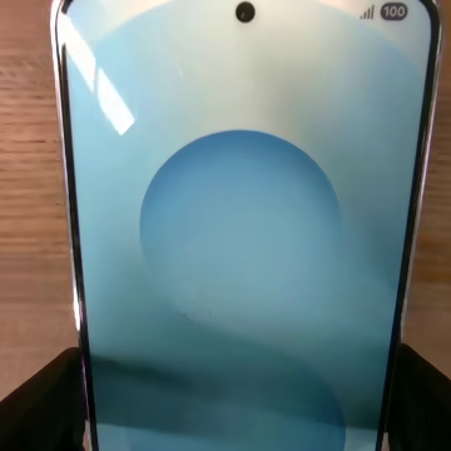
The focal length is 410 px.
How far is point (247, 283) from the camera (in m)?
0.084
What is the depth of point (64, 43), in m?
0.076
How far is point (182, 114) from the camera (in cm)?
7.8
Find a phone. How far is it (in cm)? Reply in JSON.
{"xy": [246, 105], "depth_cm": 7.8}
